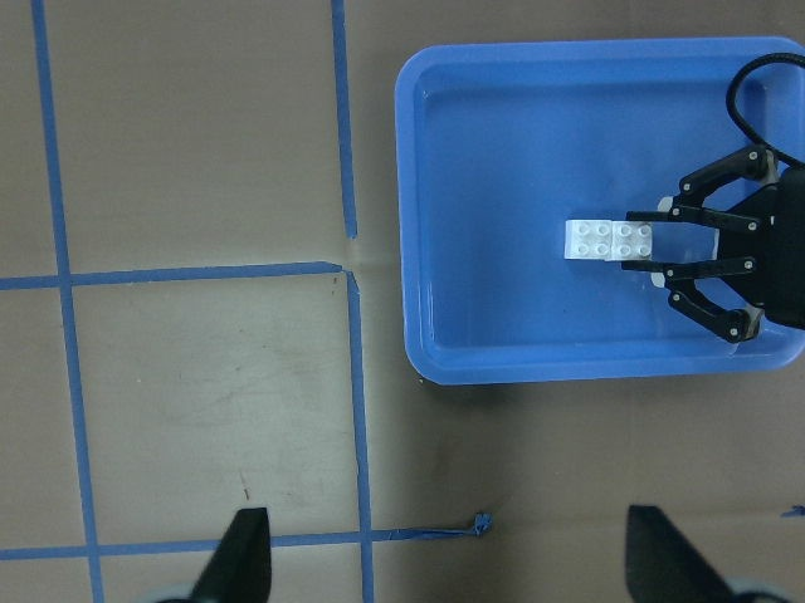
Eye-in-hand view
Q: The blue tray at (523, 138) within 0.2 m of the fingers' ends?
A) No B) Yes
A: A
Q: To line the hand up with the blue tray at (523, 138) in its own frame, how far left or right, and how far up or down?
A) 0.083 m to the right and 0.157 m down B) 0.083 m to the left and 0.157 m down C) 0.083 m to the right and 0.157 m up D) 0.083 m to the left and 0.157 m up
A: C
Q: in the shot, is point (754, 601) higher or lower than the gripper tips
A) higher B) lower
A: B
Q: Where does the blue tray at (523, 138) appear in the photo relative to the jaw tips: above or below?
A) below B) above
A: B
